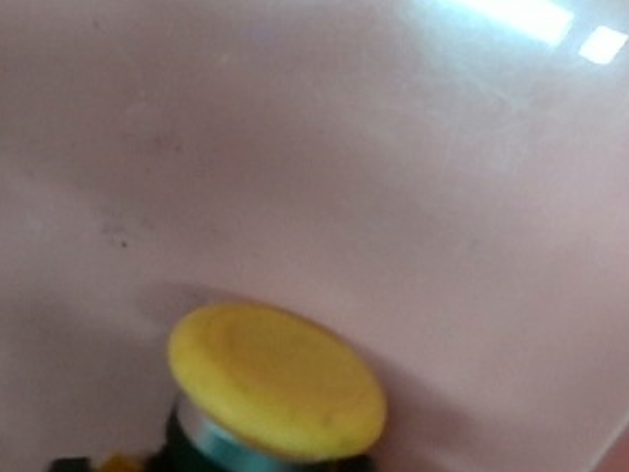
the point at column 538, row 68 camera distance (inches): 5.9
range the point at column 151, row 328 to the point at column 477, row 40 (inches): 3.1
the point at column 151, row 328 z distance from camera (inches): 6.3
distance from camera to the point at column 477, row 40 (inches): 5.8
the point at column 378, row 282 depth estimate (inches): 6.3
